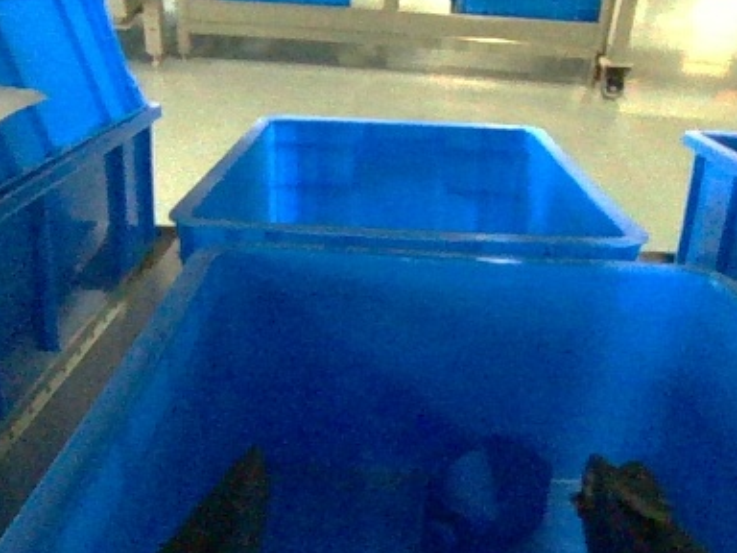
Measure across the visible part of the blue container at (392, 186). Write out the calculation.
True size ≈ 31.7 cm
Edges: (196, 186), (597, 188)
Apparent size = √((597 − 196)² + (188 − 186)²) = 401 px
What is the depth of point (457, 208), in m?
0.868
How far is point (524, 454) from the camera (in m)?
0.463
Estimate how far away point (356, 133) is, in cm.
85.7
